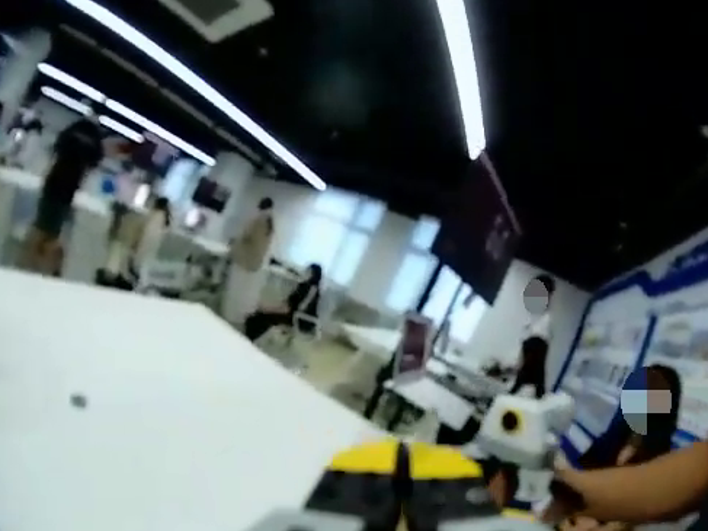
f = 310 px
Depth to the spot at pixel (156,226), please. approximately 213.9 centimeters
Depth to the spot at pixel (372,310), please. approximately 445.8 centimeters
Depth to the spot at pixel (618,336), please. approximately 196.7 centimeters
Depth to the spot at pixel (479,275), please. approximately 98.6 centimeters
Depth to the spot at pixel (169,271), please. approximately 233.3 centimeters
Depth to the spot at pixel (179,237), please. approximately 239.0 centimeters
